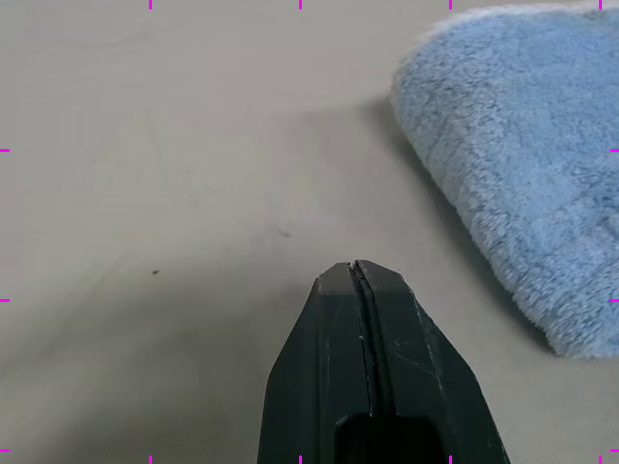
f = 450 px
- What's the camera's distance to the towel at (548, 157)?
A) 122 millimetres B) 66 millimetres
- A) 122 millimetres
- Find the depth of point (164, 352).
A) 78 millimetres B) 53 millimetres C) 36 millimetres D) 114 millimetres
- D) 114 millimetres
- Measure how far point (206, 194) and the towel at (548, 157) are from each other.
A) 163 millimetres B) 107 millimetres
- B) 107 millimetres
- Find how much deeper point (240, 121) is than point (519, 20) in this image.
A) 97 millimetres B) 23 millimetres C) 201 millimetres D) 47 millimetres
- D) 47 millimetres
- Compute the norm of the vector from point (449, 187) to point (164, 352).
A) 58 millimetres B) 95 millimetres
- B) 95 millimetres
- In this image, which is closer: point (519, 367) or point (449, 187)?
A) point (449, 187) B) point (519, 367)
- B) point (519, 367)
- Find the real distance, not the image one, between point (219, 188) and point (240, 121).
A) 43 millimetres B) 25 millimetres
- A) 43 millimetres
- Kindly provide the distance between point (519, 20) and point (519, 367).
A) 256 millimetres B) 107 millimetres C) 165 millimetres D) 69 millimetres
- B) 107 millimetres
